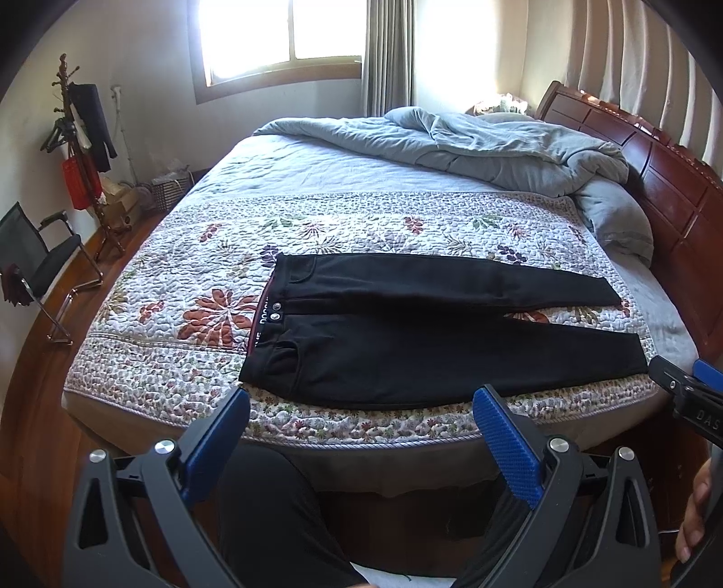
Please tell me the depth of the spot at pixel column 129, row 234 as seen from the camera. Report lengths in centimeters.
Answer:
169.8 cm
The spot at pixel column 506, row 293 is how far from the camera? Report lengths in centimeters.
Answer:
54.9 cm
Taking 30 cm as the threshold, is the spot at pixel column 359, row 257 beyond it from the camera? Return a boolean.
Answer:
True
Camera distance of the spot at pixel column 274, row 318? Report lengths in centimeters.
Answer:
50.6 cm
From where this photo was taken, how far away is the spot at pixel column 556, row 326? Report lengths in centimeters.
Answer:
48.7 cm
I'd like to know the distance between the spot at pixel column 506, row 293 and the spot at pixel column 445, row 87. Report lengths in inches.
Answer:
78.1 in
